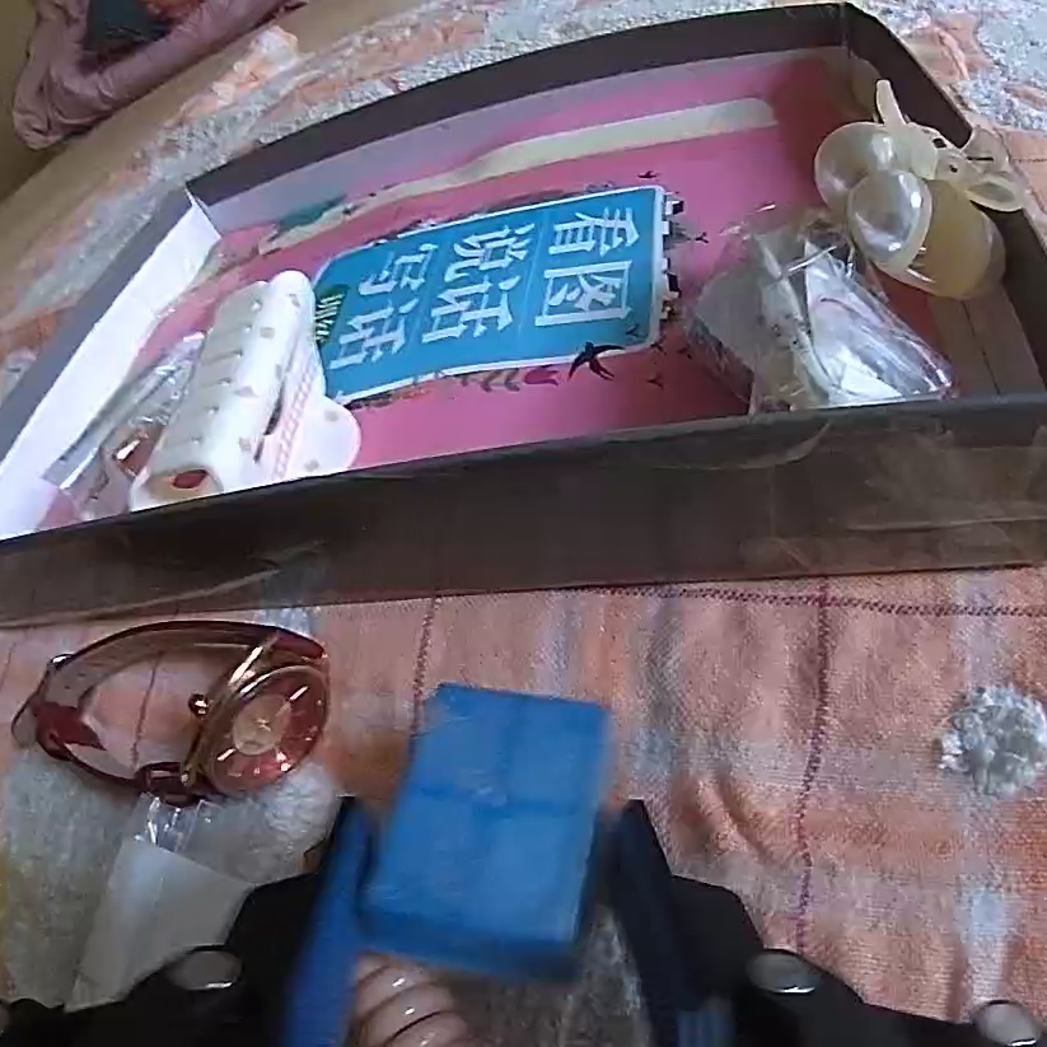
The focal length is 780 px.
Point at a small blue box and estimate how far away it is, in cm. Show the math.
Location: (481, 870)
Endpoints: (391, 813), (590, 847)
Size in pixels = √((590 − 391)² + (847 − 813)²) = 202 px
Physical size ≈ 3.0 cm
Distance = focal length × physical size / size in pixels = 780 × 3.0 / 202 = 11.6 cm
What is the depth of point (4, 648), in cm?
22.1
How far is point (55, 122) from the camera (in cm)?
120.3
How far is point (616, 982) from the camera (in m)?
0.114
